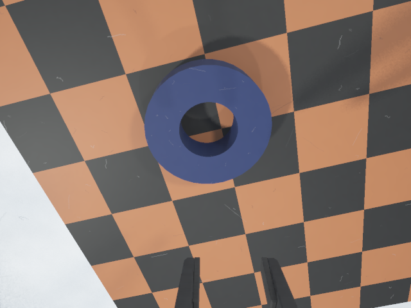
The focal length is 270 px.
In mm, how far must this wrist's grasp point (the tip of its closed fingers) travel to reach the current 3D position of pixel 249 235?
103

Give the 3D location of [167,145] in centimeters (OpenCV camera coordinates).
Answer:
(-2.1, -0.4, 15.1)

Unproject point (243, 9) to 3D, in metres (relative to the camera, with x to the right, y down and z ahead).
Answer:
(0.019, -0.073, 0.138)

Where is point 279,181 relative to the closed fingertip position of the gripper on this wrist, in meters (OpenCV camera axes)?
(0.041, -0.025, 0.076)

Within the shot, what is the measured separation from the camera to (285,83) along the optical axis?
15.7 cm

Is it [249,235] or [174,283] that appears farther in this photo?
[174,283]

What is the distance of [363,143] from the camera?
177mm

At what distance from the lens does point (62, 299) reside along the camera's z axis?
0.777 feet

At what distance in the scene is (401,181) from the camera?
0.192 metres

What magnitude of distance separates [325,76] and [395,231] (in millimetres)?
146

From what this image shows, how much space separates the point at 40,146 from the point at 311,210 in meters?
0.189

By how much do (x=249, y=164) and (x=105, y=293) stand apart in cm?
17.8

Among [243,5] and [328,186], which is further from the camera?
[328,186]

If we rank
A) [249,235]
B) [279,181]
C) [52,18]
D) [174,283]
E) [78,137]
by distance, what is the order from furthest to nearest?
1. [174,283]
2. [249,235]
3. [279,181]
4. [78,137]
5. [52,18]

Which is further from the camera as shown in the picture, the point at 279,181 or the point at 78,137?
the point at 279,181

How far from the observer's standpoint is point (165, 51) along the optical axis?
14.6 centimetres

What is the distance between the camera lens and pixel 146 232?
20.4 centimetres

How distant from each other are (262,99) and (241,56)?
2.8 centimetres

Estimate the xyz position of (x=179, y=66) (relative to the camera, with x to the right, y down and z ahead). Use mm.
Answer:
(-14, -47, 147)

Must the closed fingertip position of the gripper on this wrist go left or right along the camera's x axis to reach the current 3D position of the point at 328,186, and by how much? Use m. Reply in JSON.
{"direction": "right", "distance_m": 0.077}

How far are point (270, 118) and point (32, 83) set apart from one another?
0.432 ft

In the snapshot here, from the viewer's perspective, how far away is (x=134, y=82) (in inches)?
6.02

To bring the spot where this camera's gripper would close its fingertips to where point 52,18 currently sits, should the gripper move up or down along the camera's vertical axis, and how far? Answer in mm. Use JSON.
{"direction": "up", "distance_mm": 113}

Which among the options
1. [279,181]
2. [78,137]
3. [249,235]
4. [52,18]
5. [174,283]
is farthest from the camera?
[174,283]

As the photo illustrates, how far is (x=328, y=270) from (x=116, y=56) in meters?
0.232

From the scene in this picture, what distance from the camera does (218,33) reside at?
0.143 m

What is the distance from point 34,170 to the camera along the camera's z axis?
6.93 inches
